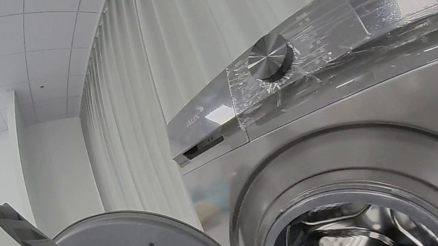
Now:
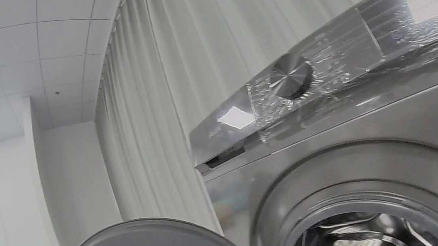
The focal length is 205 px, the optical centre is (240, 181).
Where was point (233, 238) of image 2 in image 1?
[212, 234]
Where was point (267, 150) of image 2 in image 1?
[246, 137]
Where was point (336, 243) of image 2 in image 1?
[322, 240]
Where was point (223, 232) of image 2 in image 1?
[202, 227]
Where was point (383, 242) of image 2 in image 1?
[370, 238]
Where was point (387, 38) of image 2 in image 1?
[372, 15]
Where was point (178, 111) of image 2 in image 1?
[163, 105]
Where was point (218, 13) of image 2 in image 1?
[205, 6]
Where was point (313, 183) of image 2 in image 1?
[295, 172]
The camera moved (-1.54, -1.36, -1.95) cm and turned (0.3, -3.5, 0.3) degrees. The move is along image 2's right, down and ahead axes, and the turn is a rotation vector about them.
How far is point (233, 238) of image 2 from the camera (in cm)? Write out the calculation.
In image 1: (212, 234)
Lens distortion: small
Corrected for the turn = (212, 234) rotated by (-0.3, 3.5, -0.3) degrees = (225, 235)
Shift in x = 225 - 233 = -8 px, too small to triangulate
Depth ~ 45.2 cm
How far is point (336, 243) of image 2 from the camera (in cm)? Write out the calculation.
In image 1: (322, 240)
Lens distortion: too large to triangulate
Depth ~ 60.8 cm
